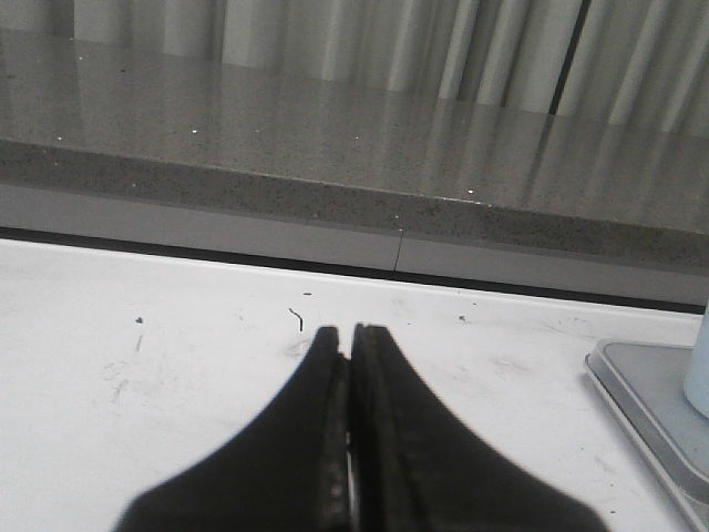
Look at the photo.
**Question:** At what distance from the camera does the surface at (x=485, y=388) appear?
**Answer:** 16.5 inches

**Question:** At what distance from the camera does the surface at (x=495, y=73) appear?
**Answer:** 43.4 inches

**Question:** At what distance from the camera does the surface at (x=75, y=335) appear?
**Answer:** 15.7 inches

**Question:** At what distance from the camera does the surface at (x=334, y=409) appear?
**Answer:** 3.4 inches

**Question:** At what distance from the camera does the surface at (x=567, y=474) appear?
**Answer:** 13.7 inches

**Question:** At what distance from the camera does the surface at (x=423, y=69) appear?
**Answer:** 44.0 inches

